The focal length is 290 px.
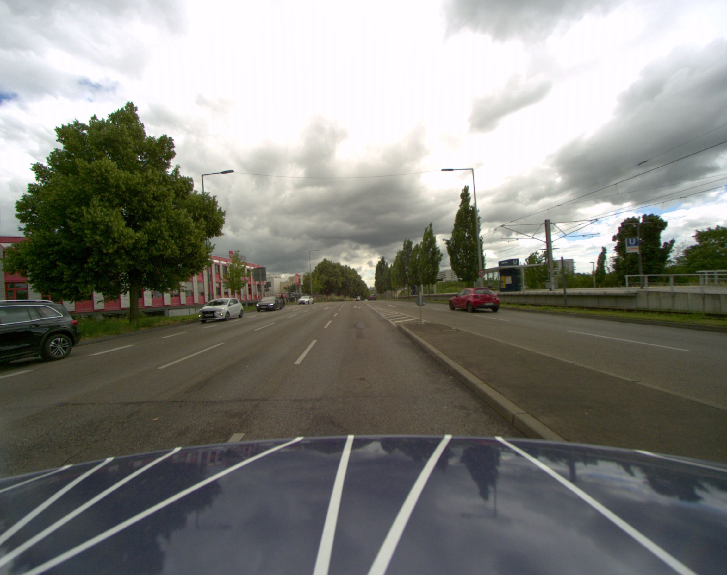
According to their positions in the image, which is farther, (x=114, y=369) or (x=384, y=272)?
(x=384, y=272)

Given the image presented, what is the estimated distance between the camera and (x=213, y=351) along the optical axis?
8.29 meters

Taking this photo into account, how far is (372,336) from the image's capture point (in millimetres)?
10319

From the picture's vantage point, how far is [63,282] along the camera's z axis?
12950 mm

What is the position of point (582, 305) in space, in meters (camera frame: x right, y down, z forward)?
(15.60, 1.30, 21.20)

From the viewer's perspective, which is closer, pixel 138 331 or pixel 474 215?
pixel 138 331

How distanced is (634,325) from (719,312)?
7.29 m

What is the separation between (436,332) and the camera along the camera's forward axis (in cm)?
984

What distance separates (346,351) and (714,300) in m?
17.9

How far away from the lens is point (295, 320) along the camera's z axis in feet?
55.1

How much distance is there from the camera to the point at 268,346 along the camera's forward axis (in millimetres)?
8851

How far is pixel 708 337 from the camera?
8431 mm

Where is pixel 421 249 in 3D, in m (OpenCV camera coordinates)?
(8.42, -5.49, 42.70)

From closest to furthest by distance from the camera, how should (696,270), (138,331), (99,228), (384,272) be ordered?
1. (99,228)
2. (138,331)
3. (696,270)
4. (384,272)

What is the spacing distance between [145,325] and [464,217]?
2487cm

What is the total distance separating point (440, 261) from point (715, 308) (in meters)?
24.5

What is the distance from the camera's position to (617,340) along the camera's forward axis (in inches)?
327

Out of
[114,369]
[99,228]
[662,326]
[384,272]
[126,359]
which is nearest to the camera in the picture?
[114,369]

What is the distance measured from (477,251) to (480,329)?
16350 millimetres

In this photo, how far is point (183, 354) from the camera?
8088 mm

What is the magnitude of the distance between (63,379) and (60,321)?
300 cm

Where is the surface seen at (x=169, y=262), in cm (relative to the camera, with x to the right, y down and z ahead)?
(-1060, -139, 1535)

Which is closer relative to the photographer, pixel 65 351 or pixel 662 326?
pixel 65 351
